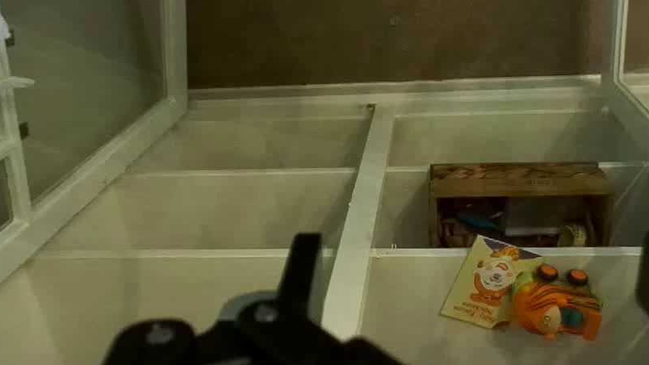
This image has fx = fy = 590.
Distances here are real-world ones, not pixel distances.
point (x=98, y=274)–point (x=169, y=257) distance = 119 mm
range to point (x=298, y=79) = 1380 mm
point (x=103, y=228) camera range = 1102 mm
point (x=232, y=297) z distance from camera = 890 mm
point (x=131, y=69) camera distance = 1181 mm
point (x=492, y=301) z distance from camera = 813 mm
